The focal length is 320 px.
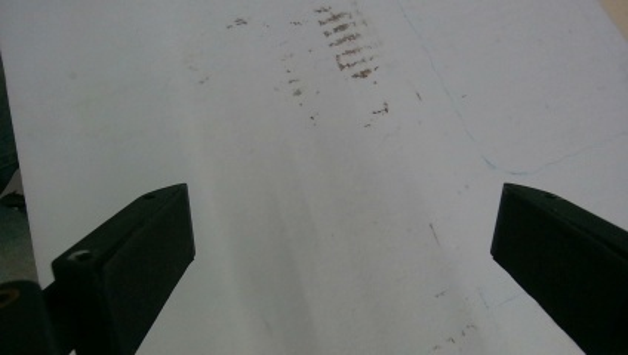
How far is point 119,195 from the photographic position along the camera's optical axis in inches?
7.92

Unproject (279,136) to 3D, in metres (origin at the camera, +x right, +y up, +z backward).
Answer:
(-0.024, 0.028, -0.226)

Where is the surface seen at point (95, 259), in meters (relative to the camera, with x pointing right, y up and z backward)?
(-0.040, -0.015, -0.059)

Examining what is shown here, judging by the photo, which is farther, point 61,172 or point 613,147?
point 613,147

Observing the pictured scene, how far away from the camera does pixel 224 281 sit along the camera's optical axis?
195 mm

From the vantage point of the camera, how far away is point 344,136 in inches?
9.18

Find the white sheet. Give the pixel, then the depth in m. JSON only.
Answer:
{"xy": [245, 222], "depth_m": 0.207}

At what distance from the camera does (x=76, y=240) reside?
19.1 centimetres

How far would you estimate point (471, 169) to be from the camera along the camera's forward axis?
24.0 centimetres

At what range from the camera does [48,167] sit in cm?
20.0

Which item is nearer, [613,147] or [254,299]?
[254,299]

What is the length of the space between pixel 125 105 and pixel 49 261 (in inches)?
4.16

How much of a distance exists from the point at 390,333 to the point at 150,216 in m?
0.176

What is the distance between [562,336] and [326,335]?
0.525 feet

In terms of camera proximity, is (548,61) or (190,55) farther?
(548,61)

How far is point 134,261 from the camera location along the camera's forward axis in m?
0.066

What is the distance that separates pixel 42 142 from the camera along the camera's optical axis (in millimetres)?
204

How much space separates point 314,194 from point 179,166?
0.091 metres
